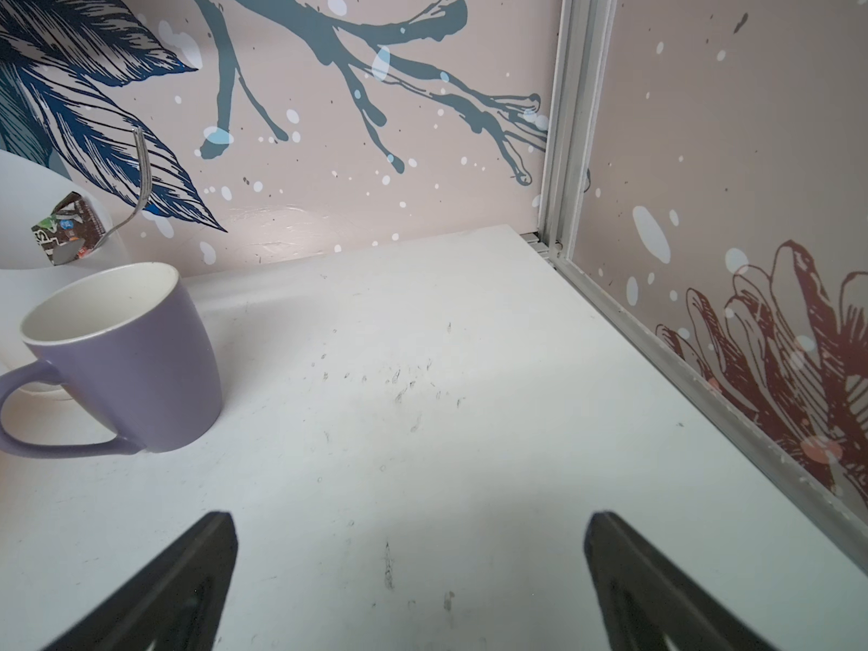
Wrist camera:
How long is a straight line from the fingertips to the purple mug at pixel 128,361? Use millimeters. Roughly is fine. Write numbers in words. one hundred ninety-five millimetres
